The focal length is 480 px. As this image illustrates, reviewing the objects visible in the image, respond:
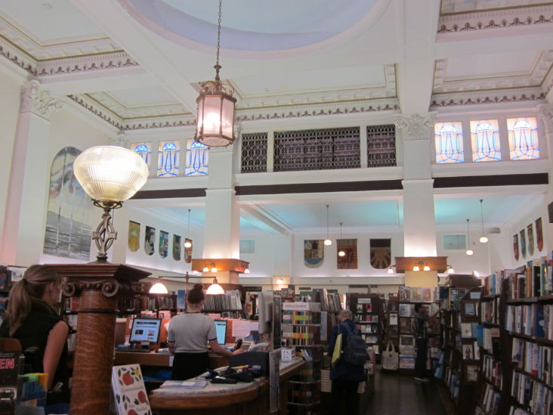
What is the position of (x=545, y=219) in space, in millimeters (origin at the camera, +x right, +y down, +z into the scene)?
(6544, 294, 11521)

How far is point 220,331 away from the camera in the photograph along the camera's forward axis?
23.0 ft

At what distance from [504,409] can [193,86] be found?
7.99 m

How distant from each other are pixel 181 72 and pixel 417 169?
551 centimetres

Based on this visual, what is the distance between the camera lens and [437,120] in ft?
36.1

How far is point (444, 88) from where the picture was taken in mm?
10566

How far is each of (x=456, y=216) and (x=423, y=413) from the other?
11.0 metres

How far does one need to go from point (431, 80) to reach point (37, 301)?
8.38 meters

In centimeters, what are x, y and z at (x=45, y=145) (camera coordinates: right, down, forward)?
(-470, -126, 980)

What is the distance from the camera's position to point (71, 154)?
1097cm

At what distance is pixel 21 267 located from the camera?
840cm

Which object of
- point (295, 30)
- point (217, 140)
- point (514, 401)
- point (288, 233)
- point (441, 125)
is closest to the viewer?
point (514, 401)

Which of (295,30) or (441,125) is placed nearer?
(295,30)

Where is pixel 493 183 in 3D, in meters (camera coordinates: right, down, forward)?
(4.82, -0.54, 10.51)

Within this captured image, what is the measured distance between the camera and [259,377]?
4.09m

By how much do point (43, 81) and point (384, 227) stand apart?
13.9 m

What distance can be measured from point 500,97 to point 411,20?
4.37m

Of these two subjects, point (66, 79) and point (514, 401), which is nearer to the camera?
point (514, 401)

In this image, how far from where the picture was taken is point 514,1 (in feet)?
24.8

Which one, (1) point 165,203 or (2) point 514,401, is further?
(1) point 165,203

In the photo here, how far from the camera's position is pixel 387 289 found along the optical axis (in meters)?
19.4

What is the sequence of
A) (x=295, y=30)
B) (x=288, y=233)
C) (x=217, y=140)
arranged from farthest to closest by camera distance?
(x=288, y=233) > (x=295, y=30) > (x=217, y=140)

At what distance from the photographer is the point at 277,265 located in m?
20.1
